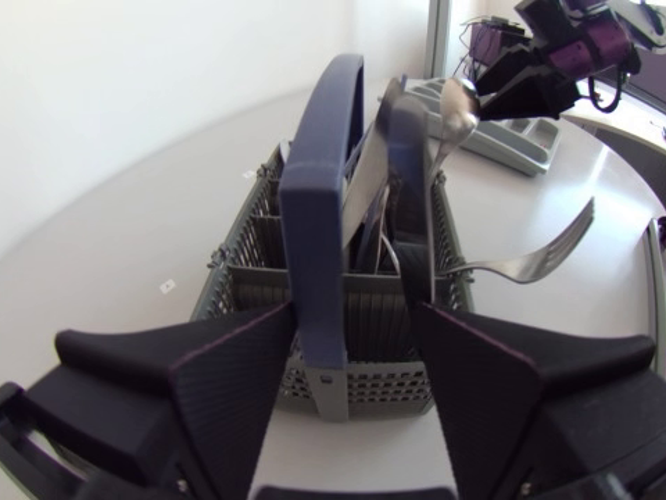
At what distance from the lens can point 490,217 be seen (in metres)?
0.386

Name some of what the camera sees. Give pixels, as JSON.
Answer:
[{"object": "blue handle", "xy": [317, 181]}]

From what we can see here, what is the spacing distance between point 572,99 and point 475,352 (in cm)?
26.5

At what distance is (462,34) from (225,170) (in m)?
1.445

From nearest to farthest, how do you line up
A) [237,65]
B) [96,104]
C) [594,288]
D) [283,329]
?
1. [283,329]
2. [594,288]
3. [96,104]
4. [237,65]

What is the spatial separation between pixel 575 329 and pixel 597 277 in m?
0.105

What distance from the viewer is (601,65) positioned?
18.4 centimetres

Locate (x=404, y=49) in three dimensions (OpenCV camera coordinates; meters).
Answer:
(0.284, -0.820, 1.078)

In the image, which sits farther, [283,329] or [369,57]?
[369,57]

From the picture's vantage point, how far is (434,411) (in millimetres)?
220

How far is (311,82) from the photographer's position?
837mm

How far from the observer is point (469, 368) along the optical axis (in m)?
0.064

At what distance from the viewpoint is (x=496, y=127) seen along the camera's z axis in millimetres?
515

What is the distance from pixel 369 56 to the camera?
956 mm

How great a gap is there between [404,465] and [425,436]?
2.9 cm

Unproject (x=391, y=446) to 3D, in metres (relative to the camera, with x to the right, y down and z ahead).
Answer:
(0.042, 0.151, 0.204)

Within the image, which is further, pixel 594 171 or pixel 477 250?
pixel 594 171

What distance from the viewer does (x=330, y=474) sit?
190 mm
